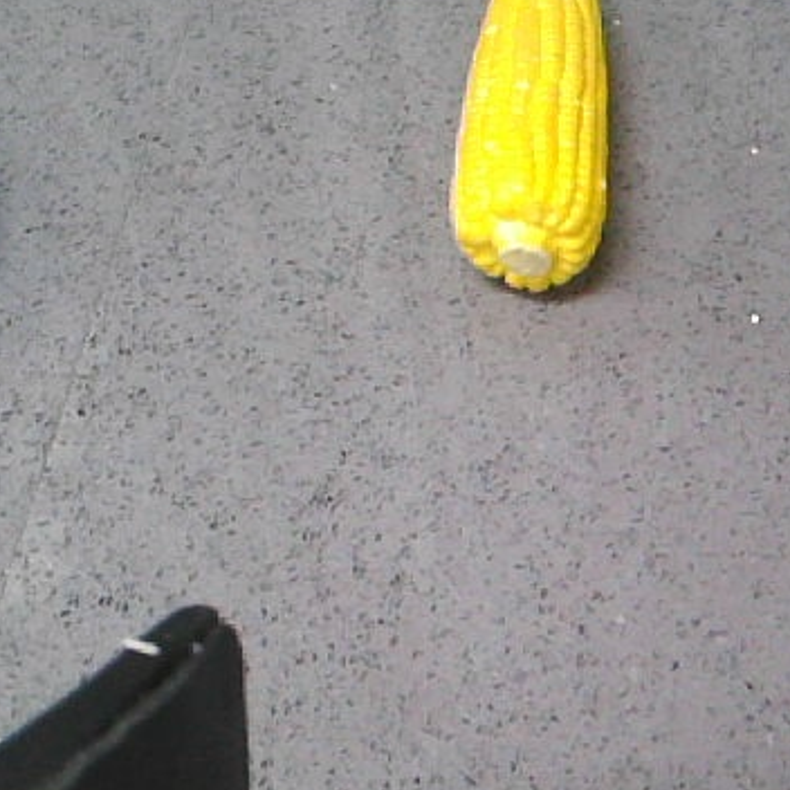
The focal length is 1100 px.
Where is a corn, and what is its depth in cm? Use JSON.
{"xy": [528, 187], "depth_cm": 34.7}
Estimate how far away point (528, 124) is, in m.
0.359
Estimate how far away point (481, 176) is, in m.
0.352
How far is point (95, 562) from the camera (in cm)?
31.7
